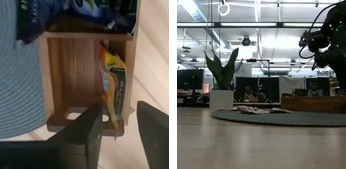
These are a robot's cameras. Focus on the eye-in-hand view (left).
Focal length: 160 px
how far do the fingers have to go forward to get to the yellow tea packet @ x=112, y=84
Approx. 2.4 centimetres.
